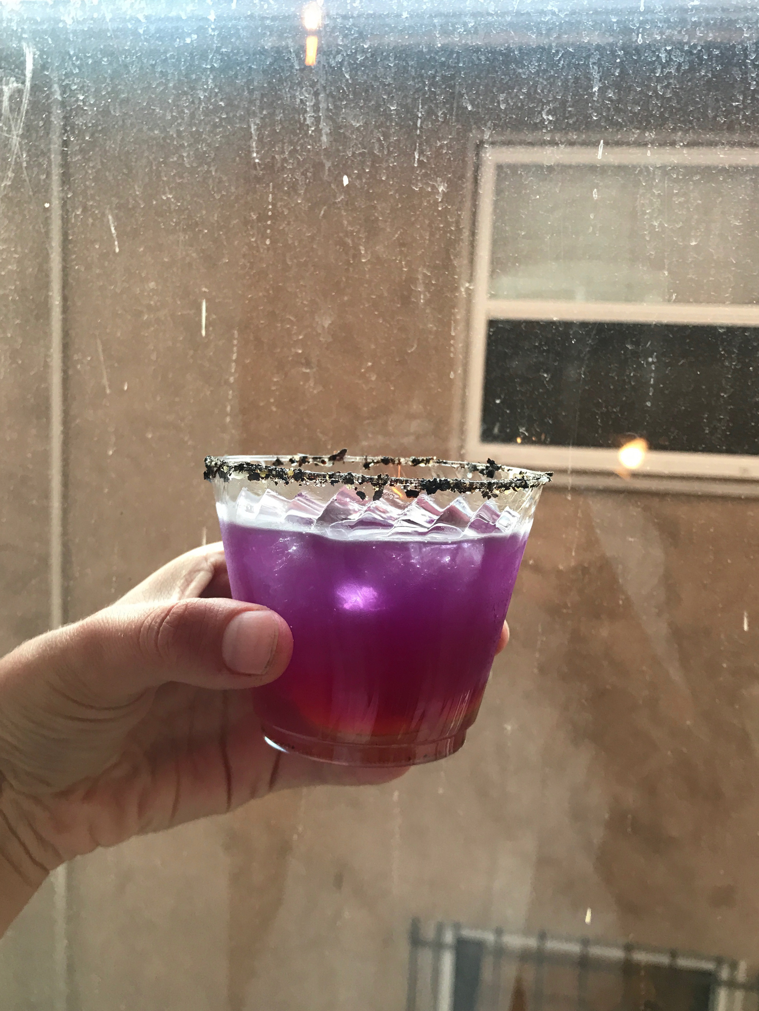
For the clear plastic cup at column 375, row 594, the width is 81 millimetres.
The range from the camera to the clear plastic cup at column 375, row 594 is 277 millimetres.
